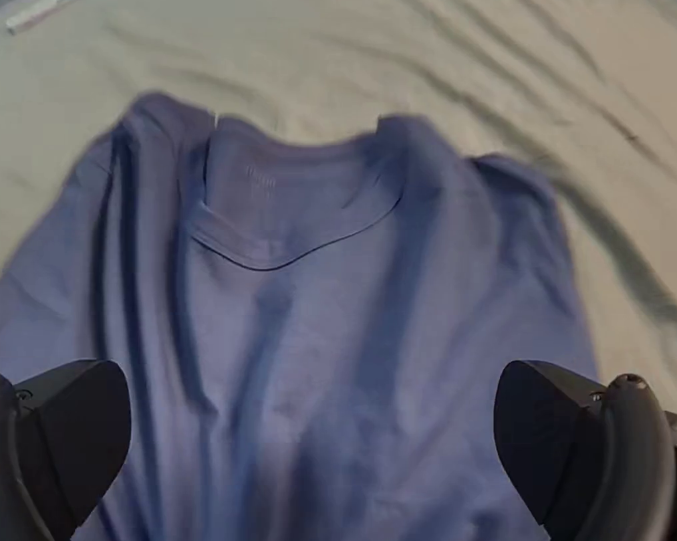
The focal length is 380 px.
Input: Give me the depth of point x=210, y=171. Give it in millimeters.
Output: About 208 millimeters
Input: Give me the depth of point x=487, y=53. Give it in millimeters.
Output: About 322 millimeters
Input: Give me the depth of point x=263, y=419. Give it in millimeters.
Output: About 162 millimeters
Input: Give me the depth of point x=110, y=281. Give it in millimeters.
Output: About 179 millimeters
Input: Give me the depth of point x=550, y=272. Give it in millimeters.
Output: About 193 millimeters
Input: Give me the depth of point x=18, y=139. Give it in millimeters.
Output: About 249 millimeters
